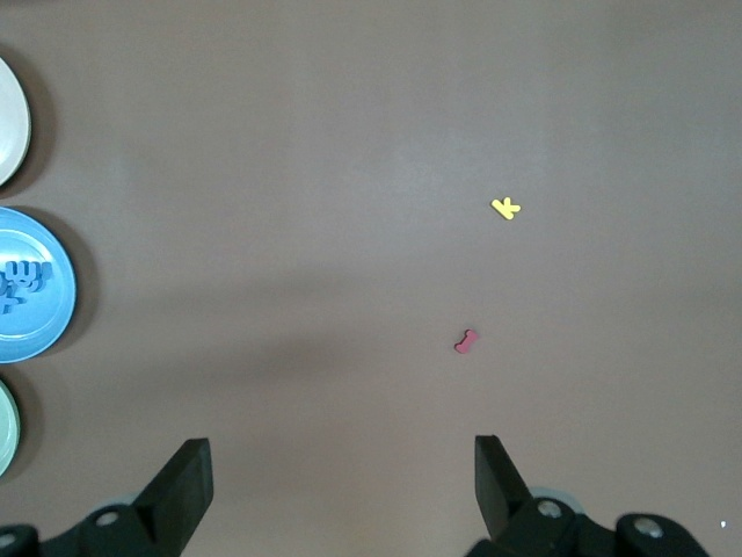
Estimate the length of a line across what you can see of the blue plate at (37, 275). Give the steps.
Physical span ≈ 16.6 cm
Edges: (37, 222), (37, 354)
Span in the image = 354 − 222 = 132 px
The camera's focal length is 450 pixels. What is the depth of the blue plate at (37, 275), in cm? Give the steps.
Distance from the camera = focal length × physical span ÷ span in the image = 450 × 16.6 ÷ 132 = 56.6 cm
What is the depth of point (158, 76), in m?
0.551
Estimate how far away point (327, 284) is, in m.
0.588
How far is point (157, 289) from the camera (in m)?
0.582
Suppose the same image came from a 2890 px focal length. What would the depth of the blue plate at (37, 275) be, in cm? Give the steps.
Distance from the camera = focal length × physical span ÷ span in the image = 2890 × 16.6 ÷ 132 = 363.4 cm
